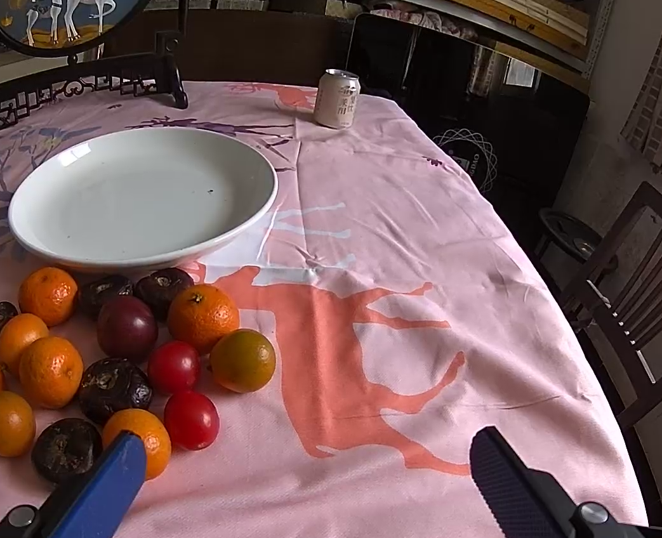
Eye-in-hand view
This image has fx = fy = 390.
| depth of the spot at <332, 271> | 30.9 cm |
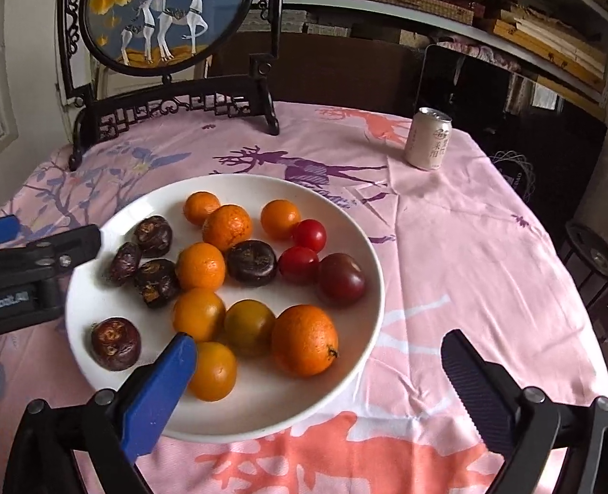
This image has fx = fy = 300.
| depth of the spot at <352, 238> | 25.3 cm |
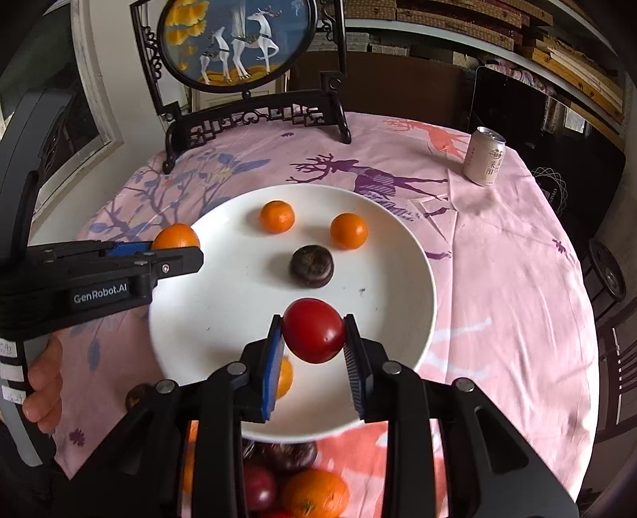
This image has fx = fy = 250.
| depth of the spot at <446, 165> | 36.2 cm |
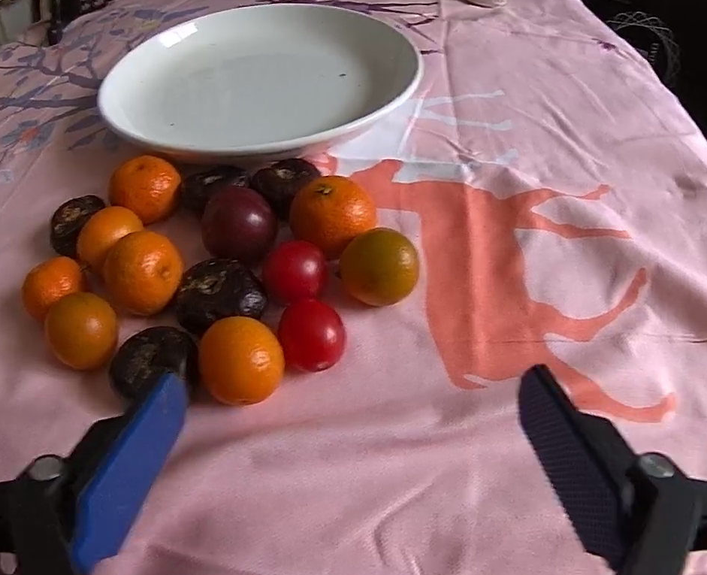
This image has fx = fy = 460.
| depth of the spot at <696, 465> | 15.8 cm |
